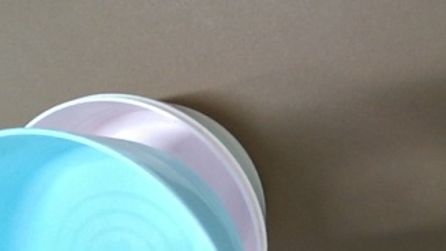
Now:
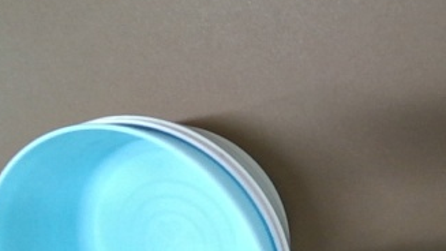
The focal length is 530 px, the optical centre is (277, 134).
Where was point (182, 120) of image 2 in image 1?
[164, 98]
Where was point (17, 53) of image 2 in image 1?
[4, 35]
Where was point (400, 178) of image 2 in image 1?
[367, 150]
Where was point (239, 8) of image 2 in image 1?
out of view
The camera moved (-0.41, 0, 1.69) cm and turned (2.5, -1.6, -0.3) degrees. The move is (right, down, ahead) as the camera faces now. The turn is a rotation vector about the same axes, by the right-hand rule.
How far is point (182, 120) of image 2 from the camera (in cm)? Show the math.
Same point in image 1: (164, 98)
Lens distortion: small
Corrected for the turn = (164, 98) rotated by (-2.5, 1.6, 0.3) degrees = (180, 121)
Parallax in x = 180 - 182 = -2 px, too small to triangulate
Estimated depth ≈ 23.8 cm
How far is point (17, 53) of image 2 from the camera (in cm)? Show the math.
Same point in image 1: (4, 35)
Lens distortion: small
Corrected for the turn = (4, 35) rotated by (-2.5, 1.6, 0.3) degrees = (25, 59)
Parallax in x = 25 - 17 = 8 px, too small to triangulate
Estimated depth ≈ 25.2 cm
